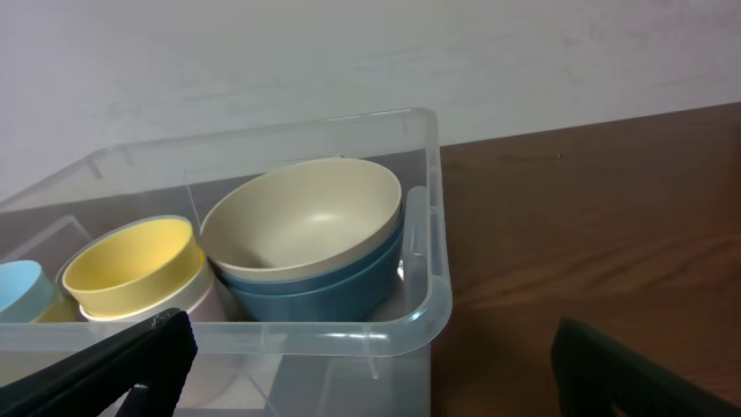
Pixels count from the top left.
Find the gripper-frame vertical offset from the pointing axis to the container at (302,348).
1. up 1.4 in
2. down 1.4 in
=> 2
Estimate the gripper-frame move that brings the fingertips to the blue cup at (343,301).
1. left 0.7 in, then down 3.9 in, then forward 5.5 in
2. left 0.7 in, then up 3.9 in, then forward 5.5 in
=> 1
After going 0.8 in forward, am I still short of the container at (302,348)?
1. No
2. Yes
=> 2
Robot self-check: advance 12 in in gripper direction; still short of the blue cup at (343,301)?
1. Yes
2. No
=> 2
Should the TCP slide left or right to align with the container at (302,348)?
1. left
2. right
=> 1
